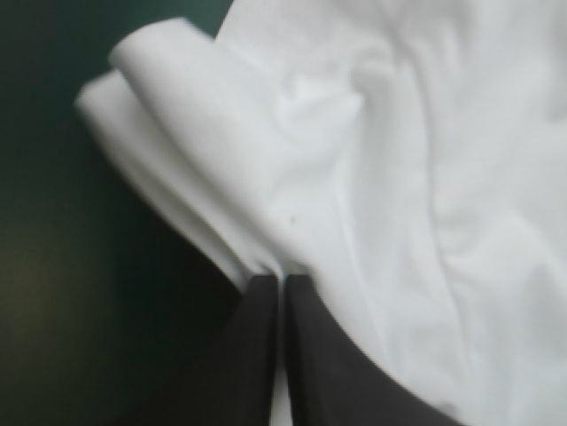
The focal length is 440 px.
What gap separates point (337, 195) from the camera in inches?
5.85

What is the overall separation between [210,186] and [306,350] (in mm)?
57

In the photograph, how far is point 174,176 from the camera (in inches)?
4.89

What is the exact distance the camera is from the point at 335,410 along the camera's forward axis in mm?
61

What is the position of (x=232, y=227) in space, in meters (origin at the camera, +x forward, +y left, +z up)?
(0.125, 0.014, -0.010)

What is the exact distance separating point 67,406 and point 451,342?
13.3 cm

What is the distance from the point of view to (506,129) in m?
0.163

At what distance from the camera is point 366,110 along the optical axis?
15.1 cm

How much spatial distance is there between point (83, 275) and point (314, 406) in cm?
10.8

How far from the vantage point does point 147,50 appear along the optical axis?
116 mm

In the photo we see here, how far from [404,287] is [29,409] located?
0.132 meters

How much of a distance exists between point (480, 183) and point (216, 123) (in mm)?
102

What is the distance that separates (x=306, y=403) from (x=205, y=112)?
0.255 feet

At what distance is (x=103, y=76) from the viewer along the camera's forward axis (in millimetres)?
142

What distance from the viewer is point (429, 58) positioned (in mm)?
153

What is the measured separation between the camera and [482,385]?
0.161 meters

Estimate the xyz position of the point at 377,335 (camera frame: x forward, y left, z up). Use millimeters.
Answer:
(147, -33, -48)

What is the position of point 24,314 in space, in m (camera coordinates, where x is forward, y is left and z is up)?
(0.144, 0.083, -0.040)
